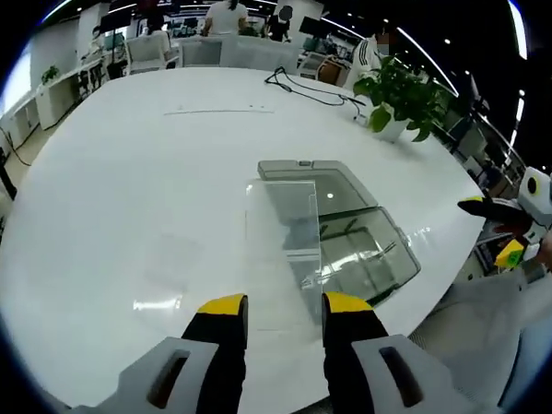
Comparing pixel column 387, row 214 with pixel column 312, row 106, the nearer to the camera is pixel column 387, row 214.
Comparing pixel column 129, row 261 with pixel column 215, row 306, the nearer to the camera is pixel column 215, row 306.
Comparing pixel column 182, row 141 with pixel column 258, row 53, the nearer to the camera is pixel column 182, row 141.
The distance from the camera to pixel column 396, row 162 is 20.0 inches.
